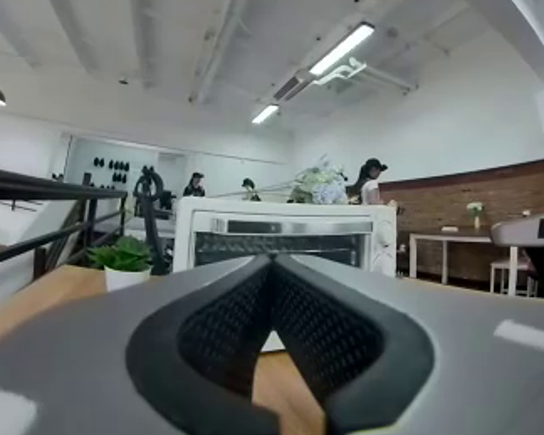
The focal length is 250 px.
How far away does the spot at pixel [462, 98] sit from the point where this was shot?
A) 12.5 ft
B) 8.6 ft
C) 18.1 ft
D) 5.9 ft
B

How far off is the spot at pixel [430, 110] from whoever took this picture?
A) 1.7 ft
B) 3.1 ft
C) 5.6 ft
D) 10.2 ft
D

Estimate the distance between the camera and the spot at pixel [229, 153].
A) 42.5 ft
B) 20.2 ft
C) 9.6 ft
B

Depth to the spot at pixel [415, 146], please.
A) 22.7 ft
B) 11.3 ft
B

